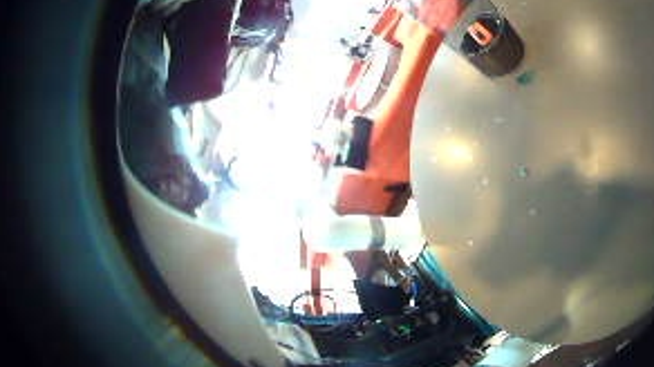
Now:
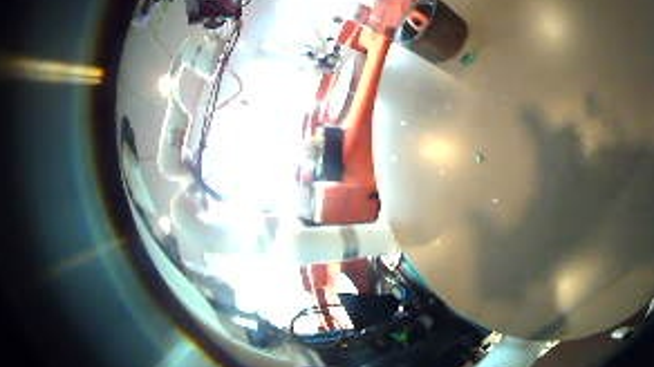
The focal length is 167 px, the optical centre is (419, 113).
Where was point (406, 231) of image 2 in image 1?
[437, 231]
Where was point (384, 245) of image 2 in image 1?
[410, 240]
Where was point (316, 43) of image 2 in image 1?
[350, 31]
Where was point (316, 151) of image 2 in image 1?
[343, 137]
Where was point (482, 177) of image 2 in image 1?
[523, 191]
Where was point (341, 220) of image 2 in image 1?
[358, 208]
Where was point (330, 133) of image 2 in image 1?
[360, 122]
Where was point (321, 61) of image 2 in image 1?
[353, 49]
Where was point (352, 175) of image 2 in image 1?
[375, 166]
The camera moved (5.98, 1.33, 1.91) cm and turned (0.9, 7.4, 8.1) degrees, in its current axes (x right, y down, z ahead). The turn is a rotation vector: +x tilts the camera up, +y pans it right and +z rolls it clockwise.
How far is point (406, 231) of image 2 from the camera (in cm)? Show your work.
Same point in image 1: (437, 231)
Lens distortion: too large to triangulate
Estimated depth ~ 30.1 cm
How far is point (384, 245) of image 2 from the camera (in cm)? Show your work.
Same point in image 1: (410, 240)
Lens distortion: too large to triangulate
Estimated depth ~ 37.4 cm
